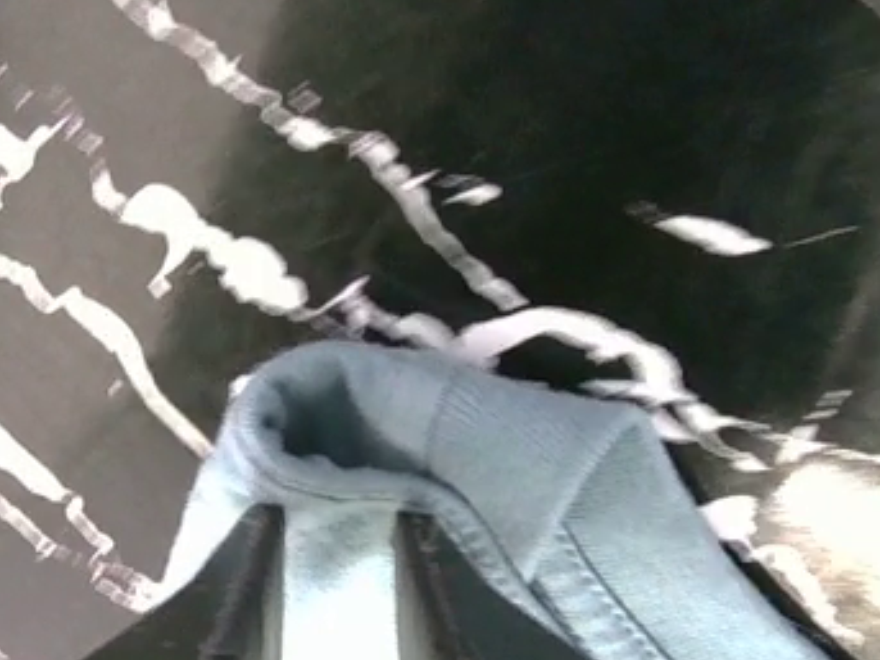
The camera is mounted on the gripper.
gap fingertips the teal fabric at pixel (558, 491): 36 mm.
